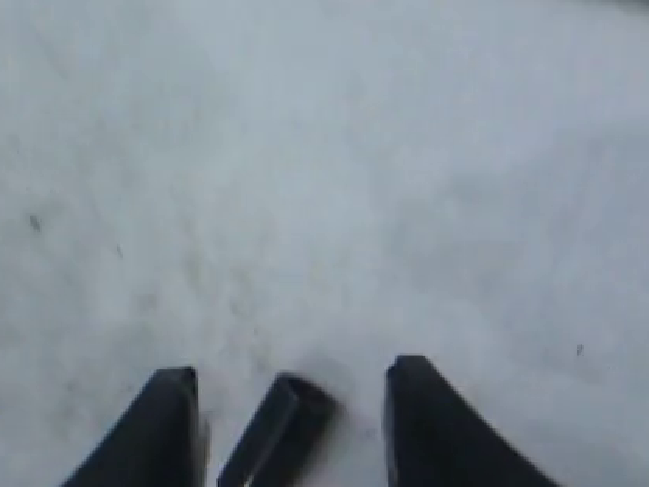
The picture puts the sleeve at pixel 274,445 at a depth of 8.6 inches.
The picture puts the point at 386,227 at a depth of 8.9 inches.
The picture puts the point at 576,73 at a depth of 8.6 inches.
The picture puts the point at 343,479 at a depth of 8.9 inches.
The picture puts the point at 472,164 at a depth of 8.8 inches.
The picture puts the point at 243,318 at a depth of 9.2 inches.
